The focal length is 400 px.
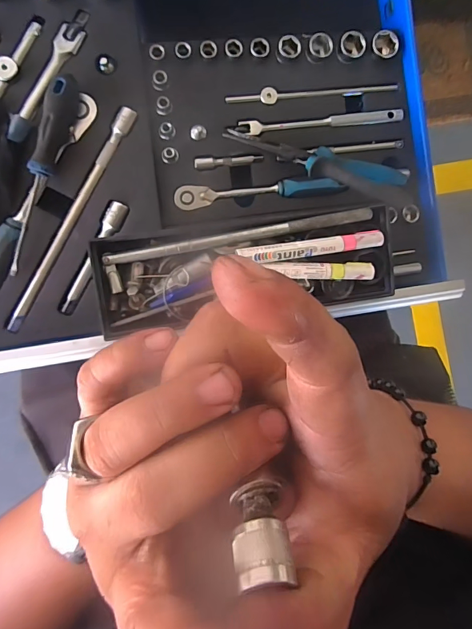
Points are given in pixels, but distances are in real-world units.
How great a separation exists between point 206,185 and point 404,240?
23.7 cm

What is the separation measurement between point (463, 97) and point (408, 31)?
116.3 centimetres

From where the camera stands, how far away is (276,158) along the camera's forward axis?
1.346 ft

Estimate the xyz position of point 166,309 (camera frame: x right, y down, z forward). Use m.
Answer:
(-0.065, -0.007, 0.375)

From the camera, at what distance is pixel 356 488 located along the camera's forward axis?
0.138 metres

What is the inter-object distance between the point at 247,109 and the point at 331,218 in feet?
0.502

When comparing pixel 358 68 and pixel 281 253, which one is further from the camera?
pixel 358 68

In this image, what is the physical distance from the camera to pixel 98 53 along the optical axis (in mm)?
376

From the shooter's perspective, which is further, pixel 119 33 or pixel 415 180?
pixel 415 180

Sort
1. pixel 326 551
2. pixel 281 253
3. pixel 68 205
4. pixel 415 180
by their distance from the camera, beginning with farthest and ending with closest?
pixel 415 180 > pixel 68 205 > pixel 281 253 > pixel 326 551

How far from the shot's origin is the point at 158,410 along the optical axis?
0.128 metres

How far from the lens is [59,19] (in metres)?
0.364

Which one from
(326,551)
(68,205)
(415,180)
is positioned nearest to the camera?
(326,551)

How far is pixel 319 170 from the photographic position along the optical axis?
1.237 ft

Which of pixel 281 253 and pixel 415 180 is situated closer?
pixel 281 253

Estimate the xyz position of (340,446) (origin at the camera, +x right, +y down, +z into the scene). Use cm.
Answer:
(3.3, 4.0, 13.1)

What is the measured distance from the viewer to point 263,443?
137mm

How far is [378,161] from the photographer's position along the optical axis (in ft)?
1.390

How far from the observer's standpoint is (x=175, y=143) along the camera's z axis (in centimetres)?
39.5

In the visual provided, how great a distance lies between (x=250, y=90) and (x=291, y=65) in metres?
0.052

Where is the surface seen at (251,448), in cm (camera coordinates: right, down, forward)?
(0.5, 4.2, 13.4)

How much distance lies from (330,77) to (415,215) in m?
0.179

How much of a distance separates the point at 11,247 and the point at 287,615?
0.382m
